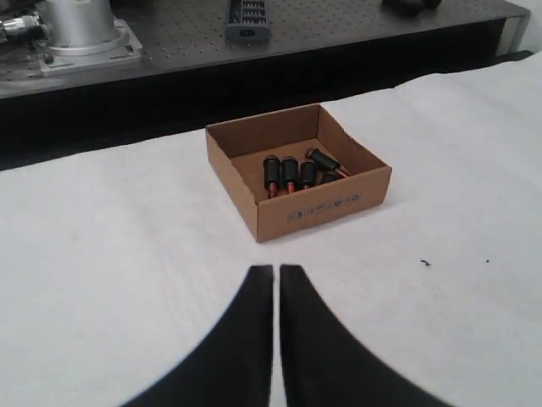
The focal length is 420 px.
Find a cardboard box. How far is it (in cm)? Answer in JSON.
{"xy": [315, 208], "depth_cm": 39.7}
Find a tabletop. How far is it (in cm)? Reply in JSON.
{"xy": [111, 254], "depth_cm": 38.3}
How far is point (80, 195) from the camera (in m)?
0.441
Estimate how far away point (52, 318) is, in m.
0.332
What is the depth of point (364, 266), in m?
0.380
